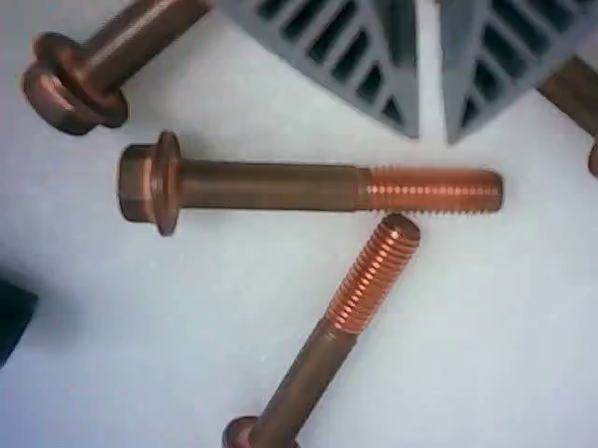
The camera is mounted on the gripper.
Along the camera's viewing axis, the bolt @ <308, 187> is 17.6 centimetres out.
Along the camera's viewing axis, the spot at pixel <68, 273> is 19.4 centimetres out.
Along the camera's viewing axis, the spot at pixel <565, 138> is 19.3 centimetres out.
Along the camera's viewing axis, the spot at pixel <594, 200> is 19.4 centimetres out.
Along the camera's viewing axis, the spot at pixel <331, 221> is 19.6 centimetres out.
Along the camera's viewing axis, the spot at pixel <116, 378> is 19.6 centimetres out.
